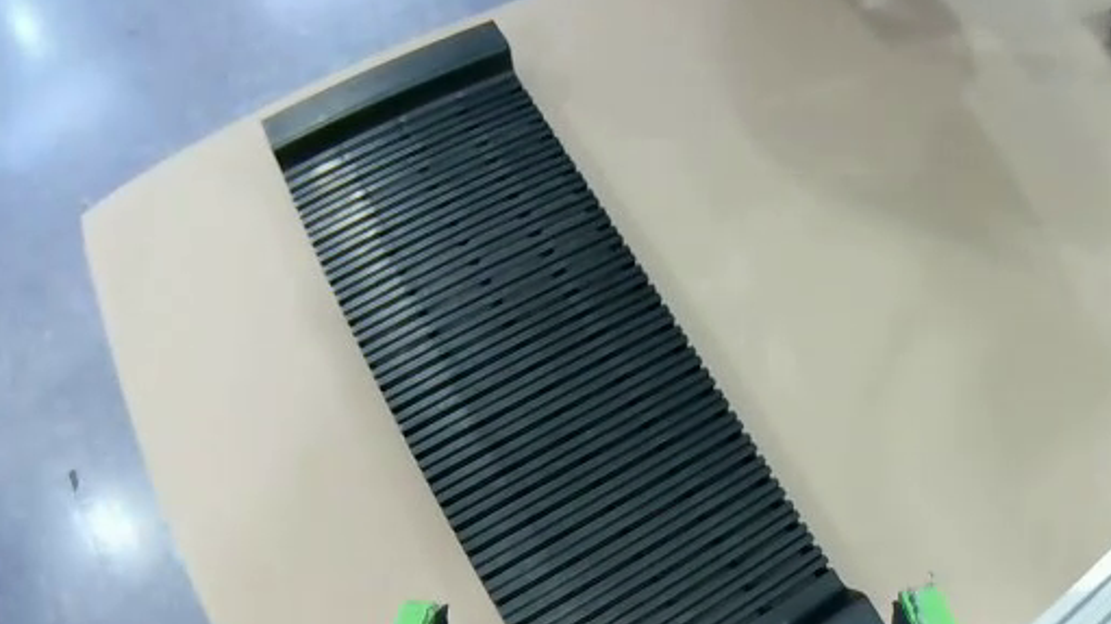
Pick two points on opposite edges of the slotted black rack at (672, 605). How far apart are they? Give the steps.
True size ≈ 17.6 cm
Edges: (426, 478), (675, 323)
Size in pixels = sqrt((675 - 426)^2 + (478 - 323)^2) = 293 px
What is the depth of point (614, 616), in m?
0.423
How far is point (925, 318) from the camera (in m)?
0.539
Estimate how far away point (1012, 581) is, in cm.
49.0
